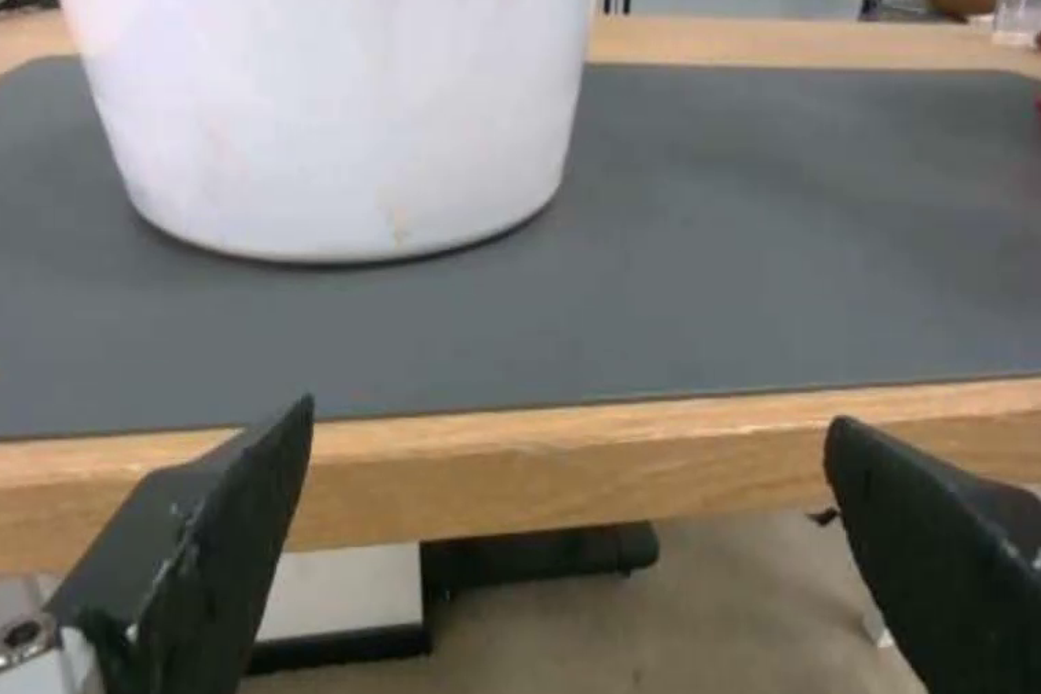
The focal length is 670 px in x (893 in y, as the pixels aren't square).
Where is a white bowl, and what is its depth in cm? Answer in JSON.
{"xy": [337, 94], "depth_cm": 22.1}
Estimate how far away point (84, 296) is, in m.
0.23
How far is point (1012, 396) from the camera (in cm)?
21.4
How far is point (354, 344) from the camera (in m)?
0.22
